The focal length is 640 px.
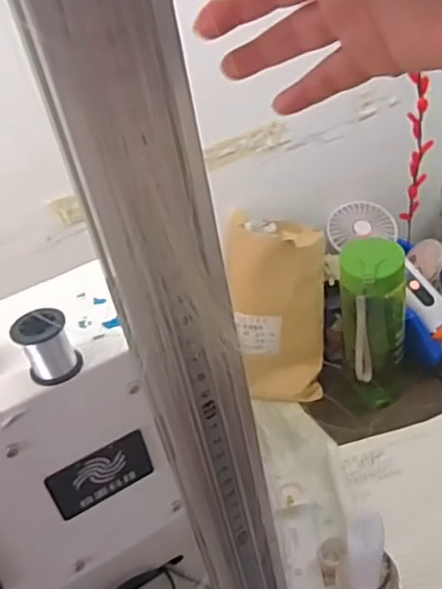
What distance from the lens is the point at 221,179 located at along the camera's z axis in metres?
0.743

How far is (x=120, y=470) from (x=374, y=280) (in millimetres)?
337

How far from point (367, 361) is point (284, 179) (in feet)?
0.856

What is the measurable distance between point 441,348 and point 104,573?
0.448 m

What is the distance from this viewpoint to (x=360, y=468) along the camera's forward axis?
0.646 meters

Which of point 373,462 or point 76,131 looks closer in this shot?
point 76,131

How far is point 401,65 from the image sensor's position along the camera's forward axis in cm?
29.9

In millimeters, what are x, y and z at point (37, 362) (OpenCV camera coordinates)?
(-93, 36, 339)

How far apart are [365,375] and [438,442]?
0.105 meters

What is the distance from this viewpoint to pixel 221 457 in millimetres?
290

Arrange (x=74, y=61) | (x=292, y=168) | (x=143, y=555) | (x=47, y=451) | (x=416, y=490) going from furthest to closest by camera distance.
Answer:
(x=292, y=168)
(x=416, y=490)
(x=143, y=555)
(x=47, y=451)
(x=74, y=61)

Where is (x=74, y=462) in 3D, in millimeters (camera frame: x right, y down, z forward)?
(-82, 95, 365)

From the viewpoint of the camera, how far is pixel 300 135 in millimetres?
787

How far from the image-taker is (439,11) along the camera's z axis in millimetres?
264

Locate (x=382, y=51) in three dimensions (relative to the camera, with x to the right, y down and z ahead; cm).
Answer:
(7.6, -11.2, 29.9)

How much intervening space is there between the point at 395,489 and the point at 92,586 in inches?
11.85

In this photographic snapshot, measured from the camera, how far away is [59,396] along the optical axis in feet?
1.129

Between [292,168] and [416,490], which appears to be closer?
[416,490]

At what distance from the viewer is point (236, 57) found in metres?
0.321

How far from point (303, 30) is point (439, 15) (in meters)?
0.069

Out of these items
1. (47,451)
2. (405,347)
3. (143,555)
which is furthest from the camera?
(405,347)

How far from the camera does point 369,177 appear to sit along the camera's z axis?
0.837m

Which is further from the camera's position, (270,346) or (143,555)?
(270,346)
